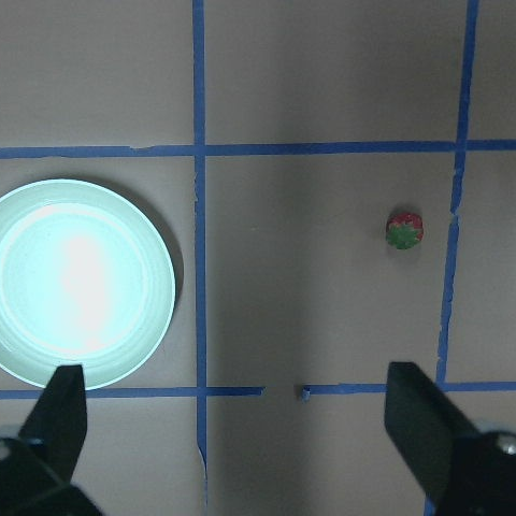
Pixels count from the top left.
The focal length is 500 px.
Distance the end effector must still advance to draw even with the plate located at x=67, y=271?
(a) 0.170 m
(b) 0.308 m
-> b
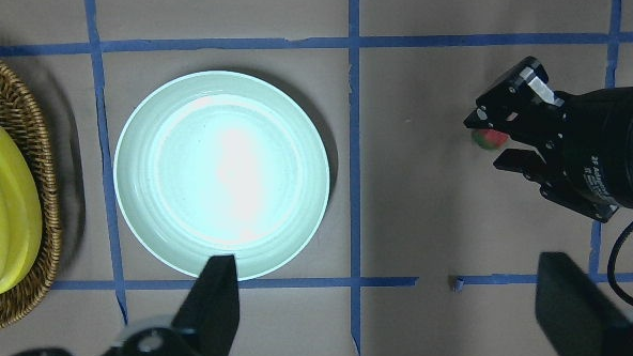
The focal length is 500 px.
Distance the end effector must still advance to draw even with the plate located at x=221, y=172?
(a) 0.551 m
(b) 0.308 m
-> b
